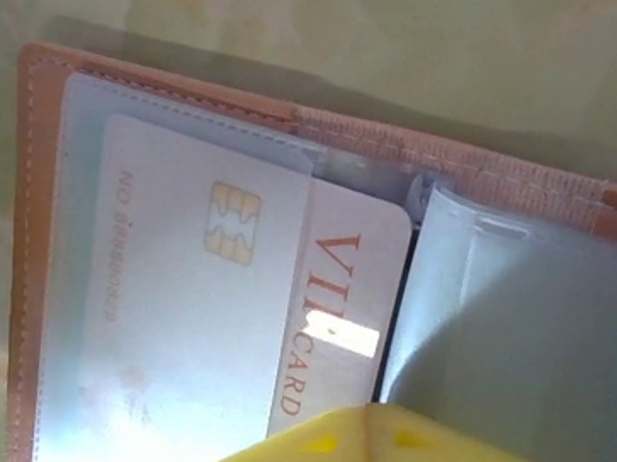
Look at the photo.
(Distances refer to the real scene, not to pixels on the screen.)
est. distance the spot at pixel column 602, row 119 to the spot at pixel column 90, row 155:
86 millimetres
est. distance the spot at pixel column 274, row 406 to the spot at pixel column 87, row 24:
76 millimetres
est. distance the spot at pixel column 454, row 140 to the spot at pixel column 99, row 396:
86 millimetres
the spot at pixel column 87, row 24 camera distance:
122 millimetres
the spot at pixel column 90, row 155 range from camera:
121 millimetres
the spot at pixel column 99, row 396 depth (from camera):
133 millimetres
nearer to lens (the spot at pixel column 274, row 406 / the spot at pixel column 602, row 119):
The spot at pixel column 602, row 119
